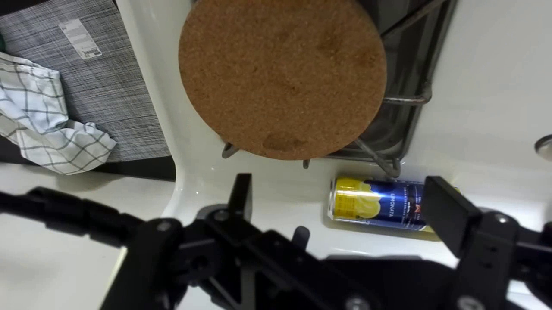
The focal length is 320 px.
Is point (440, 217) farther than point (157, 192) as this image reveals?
No

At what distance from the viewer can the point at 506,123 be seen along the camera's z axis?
0.315 meters

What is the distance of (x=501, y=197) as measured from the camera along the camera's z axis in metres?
0.378

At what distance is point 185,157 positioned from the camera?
0.418 meters

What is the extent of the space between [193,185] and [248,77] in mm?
223

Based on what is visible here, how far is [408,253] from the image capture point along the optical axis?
0.403 metres

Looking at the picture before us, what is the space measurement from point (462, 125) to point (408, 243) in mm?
167

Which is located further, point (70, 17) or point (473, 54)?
point (70, 17)

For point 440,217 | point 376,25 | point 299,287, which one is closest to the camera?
point 299,287

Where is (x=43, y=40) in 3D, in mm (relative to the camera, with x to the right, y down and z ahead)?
(-407, -202, 549)

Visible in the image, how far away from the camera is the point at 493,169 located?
353mm

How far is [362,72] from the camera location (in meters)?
0.262

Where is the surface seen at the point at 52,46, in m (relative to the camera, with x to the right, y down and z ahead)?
(-0.396, -0.192, 0.555)

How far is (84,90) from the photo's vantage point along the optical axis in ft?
1.992

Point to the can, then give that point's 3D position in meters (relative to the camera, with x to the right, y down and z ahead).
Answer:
(375,203), at (0.113, 0.055, 0.369)

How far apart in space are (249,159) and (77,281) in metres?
0.469

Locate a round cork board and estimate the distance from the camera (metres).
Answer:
[282,82], 0.281 metres

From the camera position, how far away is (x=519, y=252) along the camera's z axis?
110mm

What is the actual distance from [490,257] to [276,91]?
0.227m
